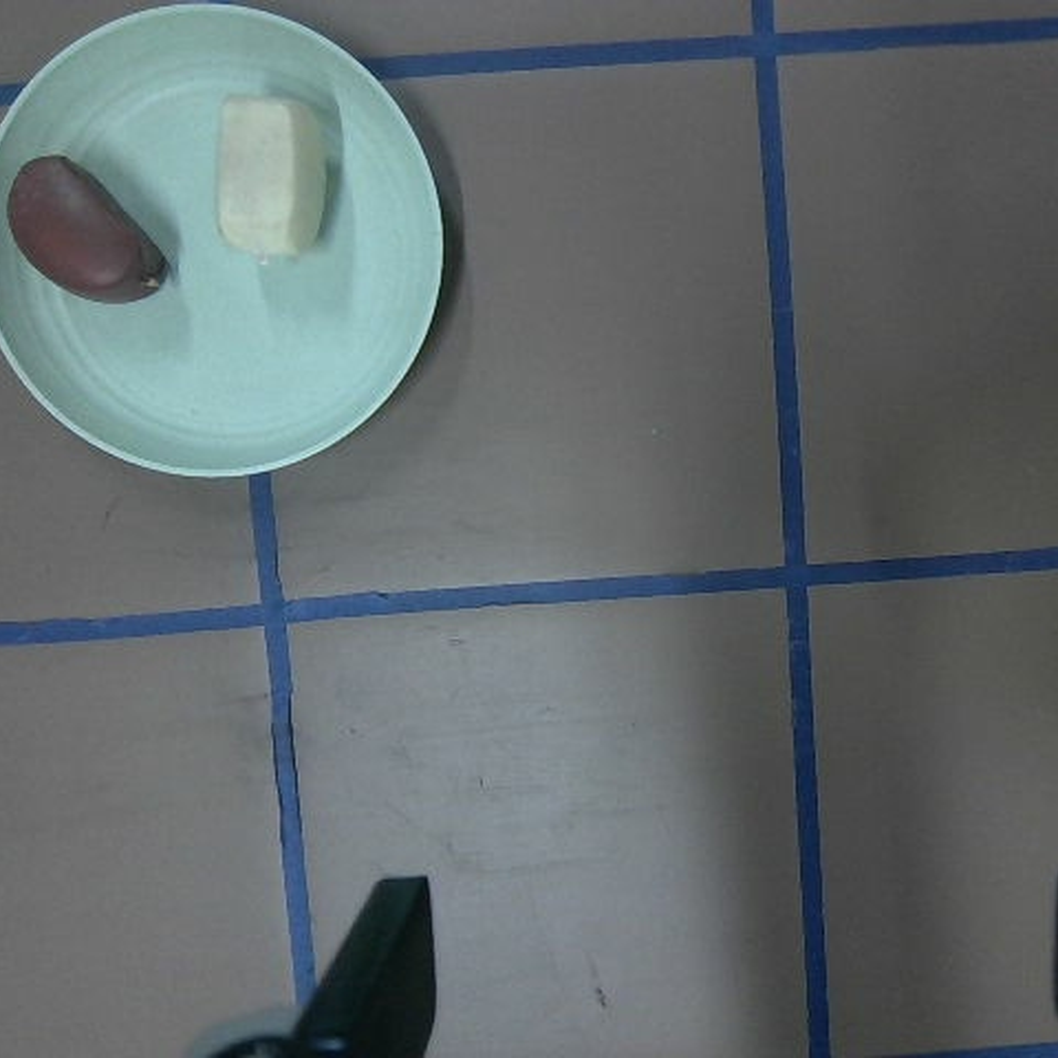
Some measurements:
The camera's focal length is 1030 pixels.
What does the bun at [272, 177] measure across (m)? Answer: 0.042 m
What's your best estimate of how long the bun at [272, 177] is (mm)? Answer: 63 mm end to end.
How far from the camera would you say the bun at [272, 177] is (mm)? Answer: 429 mm.
